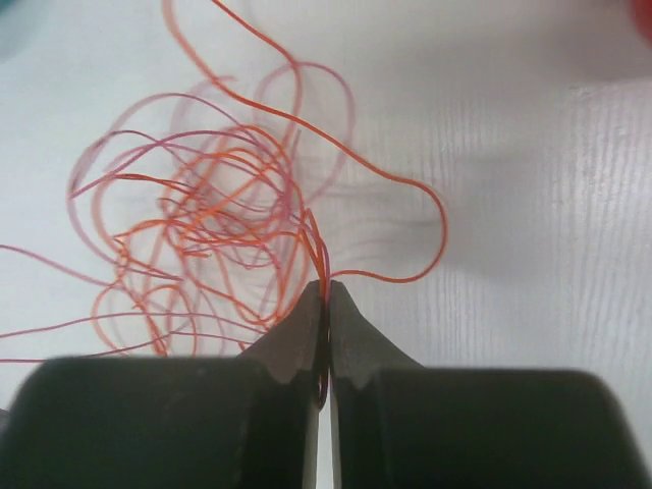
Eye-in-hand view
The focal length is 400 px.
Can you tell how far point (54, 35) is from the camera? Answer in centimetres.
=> Roughly 26.4 cm.
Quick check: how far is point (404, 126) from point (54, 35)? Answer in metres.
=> Roughly 0.249 m.
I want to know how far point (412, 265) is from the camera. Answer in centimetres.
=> Roughly 19.6 cm.
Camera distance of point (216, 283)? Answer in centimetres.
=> Roughly 25.3 cm.
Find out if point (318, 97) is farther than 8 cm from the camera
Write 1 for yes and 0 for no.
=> 1
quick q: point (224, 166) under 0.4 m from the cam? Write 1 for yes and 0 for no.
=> 1
